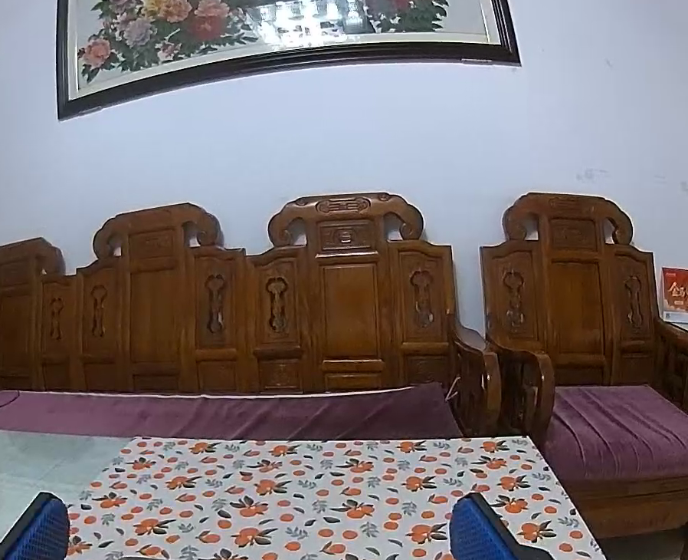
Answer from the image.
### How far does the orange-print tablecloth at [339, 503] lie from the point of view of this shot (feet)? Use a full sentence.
The orange-print tablecloth at [339, 503] lies at roughly 2.2 ft from the camera.

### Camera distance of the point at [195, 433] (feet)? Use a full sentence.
Looking through the camera, the point at [195, 433] is about 3.9 ft away.

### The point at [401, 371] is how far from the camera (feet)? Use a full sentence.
From the viewpoint of this photo, the point at [401, 371] is 5.0 ft away.

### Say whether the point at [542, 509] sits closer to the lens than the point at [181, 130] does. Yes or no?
Yes

